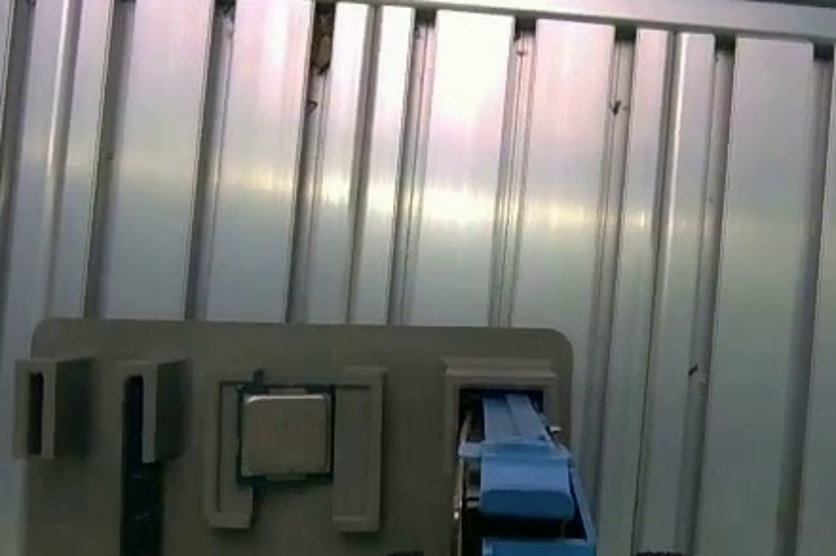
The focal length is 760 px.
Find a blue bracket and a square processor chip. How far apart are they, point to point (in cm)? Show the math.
Blue bracket: pixel (536, 555), depth ≈ 13.5 cm
Square processor chip: pixel (285, 437), depth ≈ 27.7 cm
Offset across the image ≈ 8.2 cm
Depth offset = 27.7 - 13.5 = 14.2 cm
Total distance = sqrt(offset across the image^2 + depth offset^2) = sqrt(8.2^2 + 14.2^2) = 16.4 cm
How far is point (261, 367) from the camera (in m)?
0.285
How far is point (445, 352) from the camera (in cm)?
28.7
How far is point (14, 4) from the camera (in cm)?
29.8
